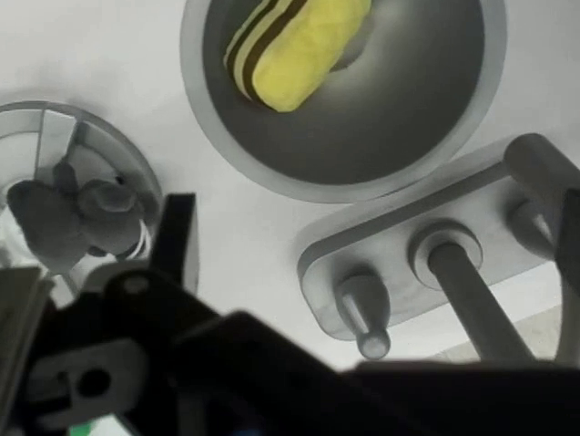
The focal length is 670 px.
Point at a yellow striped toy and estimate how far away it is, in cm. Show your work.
Location: (308, 33)
Edge pixels: (260, 2), (339, 60)
Apparent size = √((339 − 260)² + (60 − 2)²) = 98 px
Real size ≈ 5.3 cm
Distance from the camera = focal length × real size / apparent size = 670 × 5.3 / 98 = 36.2 cm
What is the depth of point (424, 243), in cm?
38.0
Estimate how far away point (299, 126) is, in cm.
37.6
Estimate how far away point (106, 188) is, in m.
0.336
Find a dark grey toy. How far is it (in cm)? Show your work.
Location: (71, 223)
Edge pixels: (27, 243), (132, 190)
Apparent size = √((132 − 27)² + (243 − 190)²) = 118 px
Real size ≈ 5.6 cm
Distance from the camera = focal length × real size / apparent size = 670 × 5.6 / 118 = 31.8 cm
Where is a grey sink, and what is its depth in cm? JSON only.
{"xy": [484, 33], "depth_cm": 35.1}
